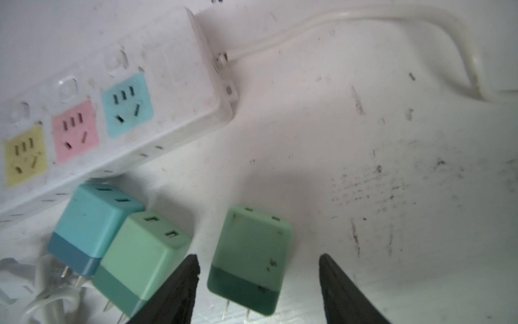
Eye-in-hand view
Q: Answer up or down. In the frame, which way is the plug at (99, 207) from the white power strip?
A: Down
Q: keeping the gripper still, which horizontal direction in the frame should the plug go to line up with it?
A: Right
Q: Give the horizontal direction the white power strip has to move in to be centred in the image.
A: Right
